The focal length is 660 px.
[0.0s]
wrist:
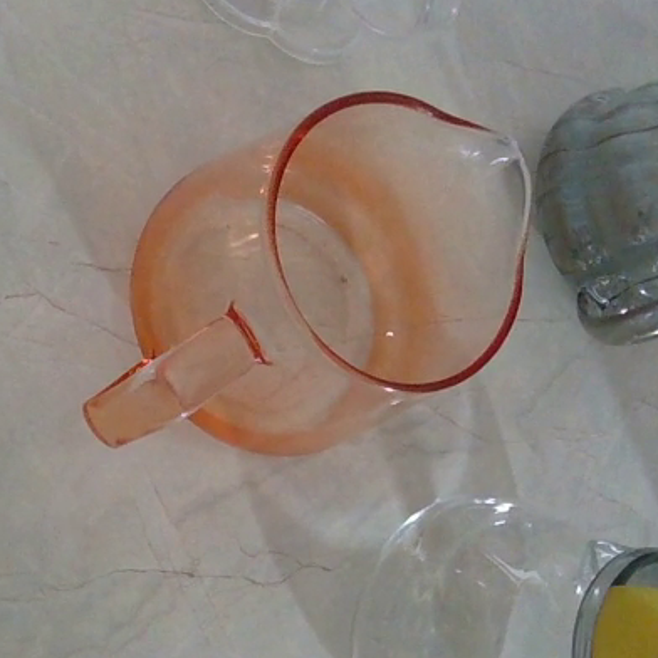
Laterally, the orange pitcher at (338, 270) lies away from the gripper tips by 0.030 m right.
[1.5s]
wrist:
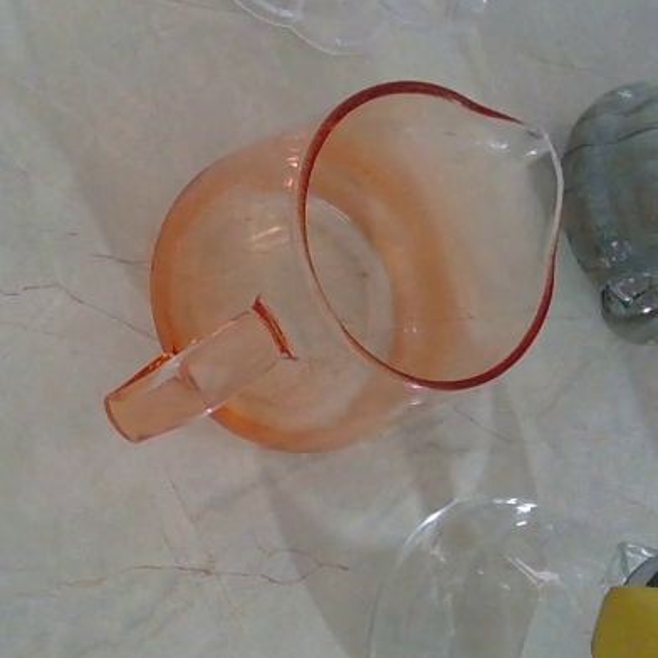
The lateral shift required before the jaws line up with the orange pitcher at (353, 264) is 0.035 m right.
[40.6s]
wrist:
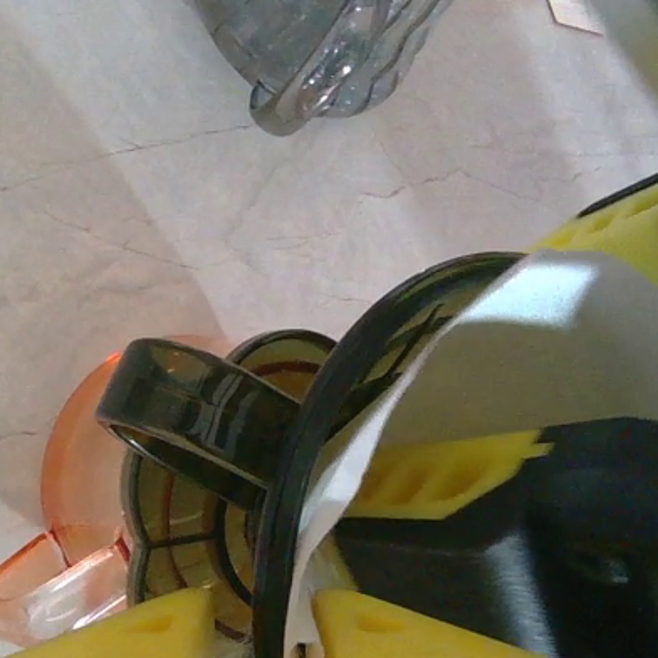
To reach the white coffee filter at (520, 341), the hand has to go right.
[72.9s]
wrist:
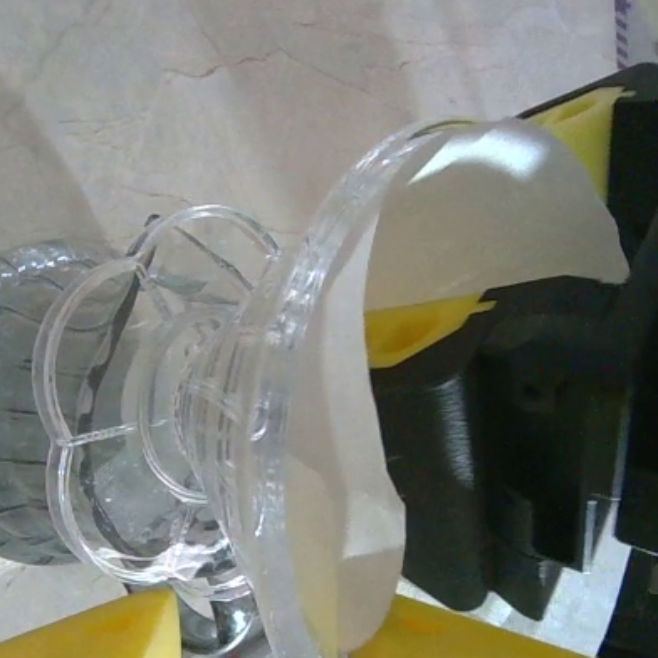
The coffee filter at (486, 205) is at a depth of 0.110 m.
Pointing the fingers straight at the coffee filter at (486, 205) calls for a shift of 0.037 m right and 0.050 m up.
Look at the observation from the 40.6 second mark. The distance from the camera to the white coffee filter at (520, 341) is 0.112 m.
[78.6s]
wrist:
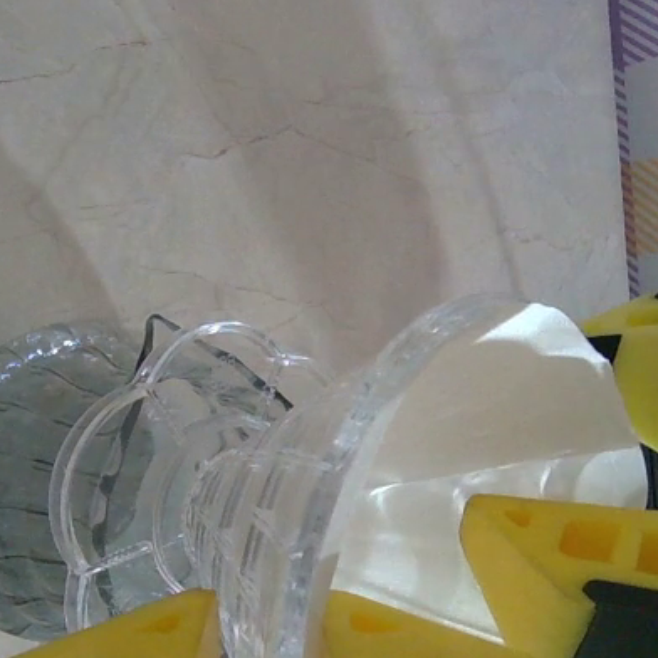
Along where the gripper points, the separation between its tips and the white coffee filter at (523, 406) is 0.050 m.
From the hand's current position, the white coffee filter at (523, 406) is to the right.
